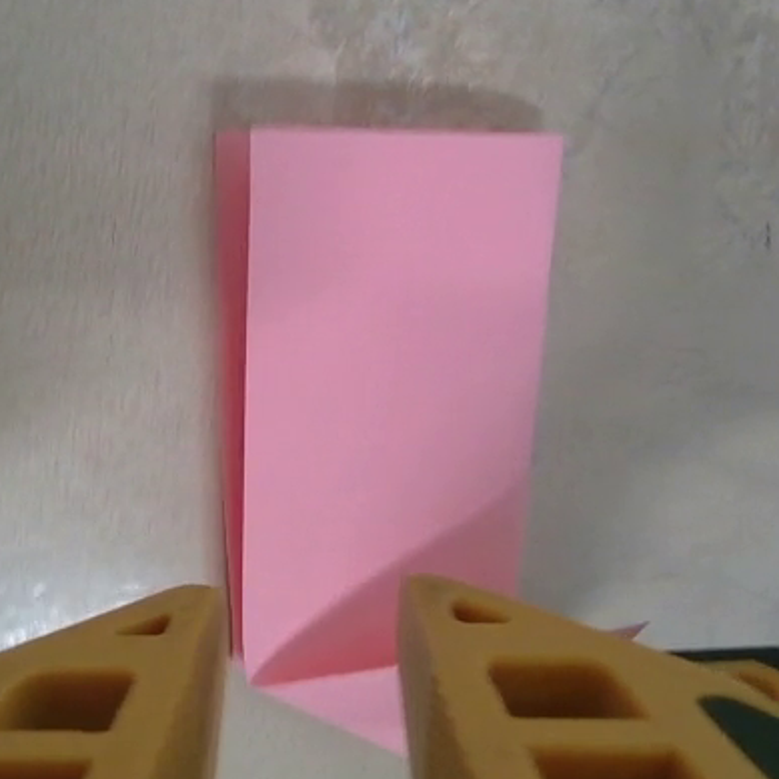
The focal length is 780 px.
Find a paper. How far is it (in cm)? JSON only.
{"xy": [397, 393], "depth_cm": 16.2}
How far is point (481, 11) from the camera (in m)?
0.169
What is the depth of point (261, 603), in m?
0.150
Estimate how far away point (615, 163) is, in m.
0.220
